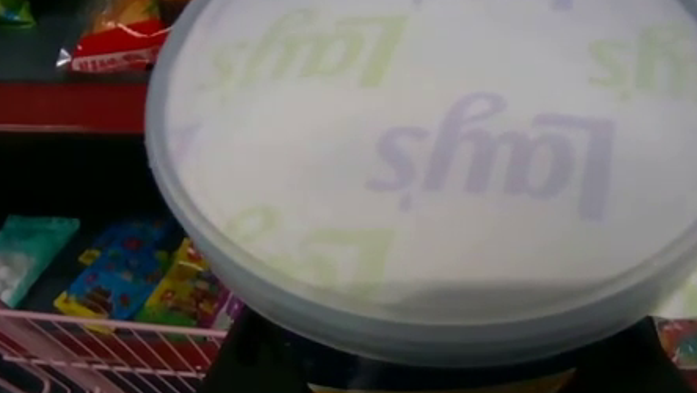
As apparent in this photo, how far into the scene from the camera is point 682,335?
0.63m

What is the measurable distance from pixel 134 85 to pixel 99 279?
44.7cm

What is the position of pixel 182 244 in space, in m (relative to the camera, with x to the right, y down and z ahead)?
(-0.257, 0.075, 0.815)

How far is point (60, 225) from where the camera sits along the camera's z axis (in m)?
0.90

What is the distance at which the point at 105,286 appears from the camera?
764mm

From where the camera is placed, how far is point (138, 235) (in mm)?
856

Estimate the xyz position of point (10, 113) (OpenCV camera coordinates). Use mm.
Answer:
(-290, -70, 463)

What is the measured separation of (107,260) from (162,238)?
0.09 m

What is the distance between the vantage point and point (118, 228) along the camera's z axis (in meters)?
0.87

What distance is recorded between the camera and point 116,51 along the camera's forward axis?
0.44 metres

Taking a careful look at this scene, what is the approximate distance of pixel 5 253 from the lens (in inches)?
33.38

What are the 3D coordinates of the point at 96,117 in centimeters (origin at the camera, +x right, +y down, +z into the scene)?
(-20.7, -6.5, 44.2)

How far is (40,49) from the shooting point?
1.652 feet

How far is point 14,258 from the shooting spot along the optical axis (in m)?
0.83

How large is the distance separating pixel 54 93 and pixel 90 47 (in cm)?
4.9
